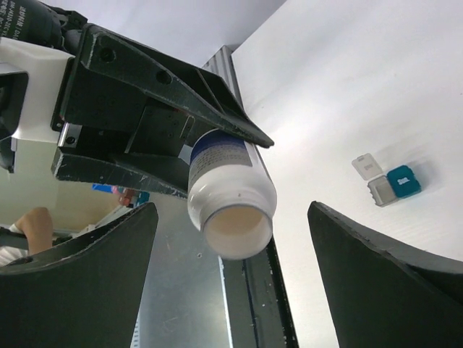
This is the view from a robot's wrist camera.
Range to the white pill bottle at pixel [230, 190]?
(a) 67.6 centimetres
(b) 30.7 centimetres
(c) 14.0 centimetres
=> (c)
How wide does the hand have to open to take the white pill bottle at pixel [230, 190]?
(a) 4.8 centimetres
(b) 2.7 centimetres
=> (a)
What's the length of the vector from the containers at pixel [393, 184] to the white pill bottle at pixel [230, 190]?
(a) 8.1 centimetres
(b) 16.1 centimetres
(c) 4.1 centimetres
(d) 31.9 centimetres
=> (d)
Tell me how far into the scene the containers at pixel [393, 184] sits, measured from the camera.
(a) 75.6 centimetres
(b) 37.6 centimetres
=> (b)
